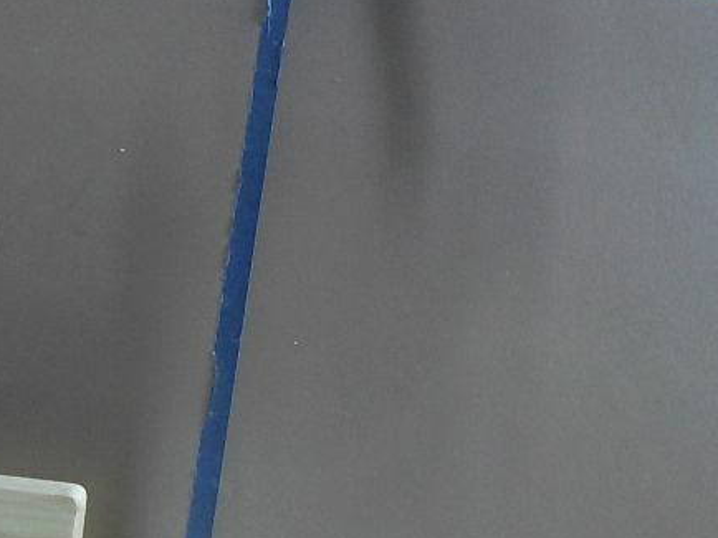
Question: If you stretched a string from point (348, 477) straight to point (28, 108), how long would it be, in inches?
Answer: 7.5 in

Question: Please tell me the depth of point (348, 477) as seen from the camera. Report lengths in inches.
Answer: 12.0 in

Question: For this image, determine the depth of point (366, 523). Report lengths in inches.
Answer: 12.0 in

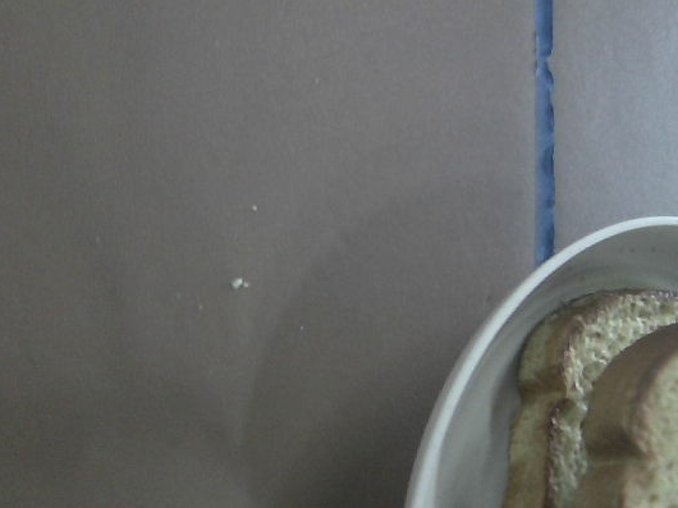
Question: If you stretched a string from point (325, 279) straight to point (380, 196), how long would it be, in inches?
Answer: 1.5 in

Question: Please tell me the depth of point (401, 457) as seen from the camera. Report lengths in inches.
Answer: 8.0 in

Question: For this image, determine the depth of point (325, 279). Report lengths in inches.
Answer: 7.9 in

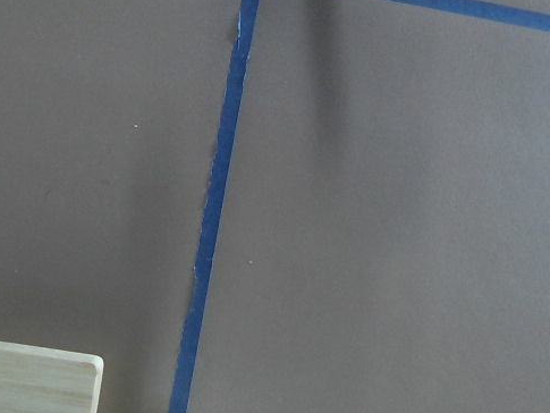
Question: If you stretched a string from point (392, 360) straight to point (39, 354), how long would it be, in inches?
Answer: 7.7 in

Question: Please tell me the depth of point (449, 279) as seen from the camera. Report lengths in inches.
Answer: 12.3 in

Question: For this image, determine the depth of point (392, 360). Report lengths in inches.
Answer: 12.1 in

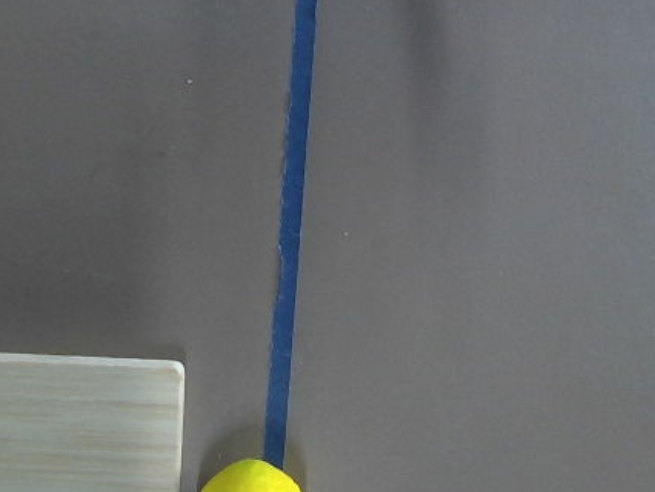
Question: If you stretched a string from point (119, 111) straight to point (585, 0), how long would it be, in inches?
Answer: 8.9 in

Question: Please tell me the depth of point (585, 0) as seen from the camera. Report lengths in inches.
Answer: 13.5 in

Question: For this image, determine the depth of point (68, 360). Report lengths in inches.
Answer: 12.4 in

